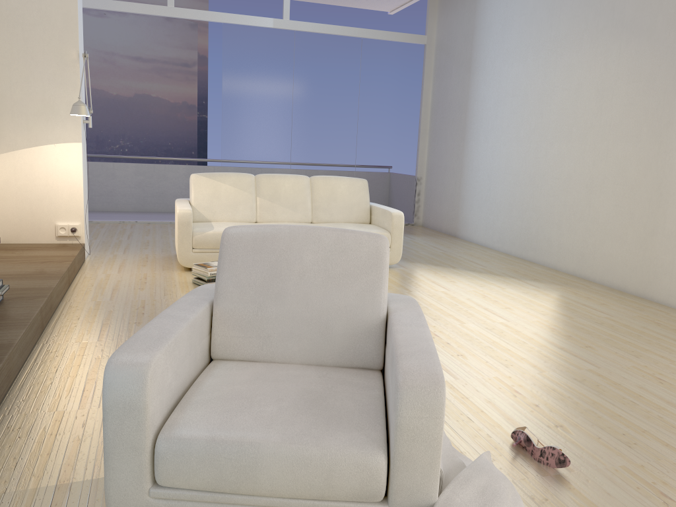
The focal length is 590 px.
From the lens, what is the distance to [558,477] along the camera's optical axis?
215cm

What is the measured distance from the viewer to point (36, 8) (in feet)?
16.4

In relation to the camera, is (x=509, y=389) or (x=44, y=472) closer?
(x=44, y=472)

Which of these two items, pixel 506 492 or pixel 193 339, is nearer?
pixel 506 492

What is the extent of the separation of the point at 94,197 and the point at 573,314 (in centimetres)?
715

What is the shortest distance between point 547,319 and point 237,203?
3.12 m

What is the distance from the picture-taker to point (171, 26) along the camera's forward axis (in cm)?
1374

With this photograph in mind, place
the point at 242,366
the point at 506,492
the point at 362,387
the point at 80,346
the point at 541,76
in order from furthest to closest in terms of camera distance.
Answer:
the point at 541,76, the point at 80,346, the point at 242,366, the point at 362,387, the point at 506,492

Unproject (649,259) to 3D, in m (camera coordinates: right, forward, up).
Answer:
(2.65, 4.99, -0.05)

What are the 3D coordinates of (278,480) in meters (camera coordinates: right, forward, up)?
(-0.16, 1.56, -0.60)

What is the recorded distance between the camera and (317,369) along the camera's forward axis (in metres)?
2.04

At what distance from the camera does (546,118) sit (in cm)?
629

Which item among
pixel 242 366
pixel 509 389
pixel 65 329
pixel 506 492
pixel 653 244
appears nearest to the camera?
pixel 506 492

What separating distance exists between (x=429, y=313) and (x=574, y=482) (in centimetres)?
219

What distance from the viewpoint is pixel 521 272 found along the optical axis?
5934 millimetres

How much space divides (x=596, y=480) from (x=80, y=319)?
10.1 feet

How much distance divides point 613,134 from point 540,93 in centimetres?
125

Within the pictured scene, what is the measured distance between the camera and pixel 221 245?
85.1 inches

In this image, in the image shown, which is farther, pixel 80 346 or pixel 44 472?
pixel 80 346

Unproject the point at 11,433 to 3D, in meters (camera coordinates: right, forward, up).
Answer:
(-1.27, 2.28, -0.70)

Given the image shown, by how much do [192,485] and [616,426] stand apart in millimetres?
1913

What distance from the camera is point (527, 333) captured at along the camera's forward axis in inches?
153

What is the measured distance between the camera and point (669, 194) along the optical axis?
4787 mm
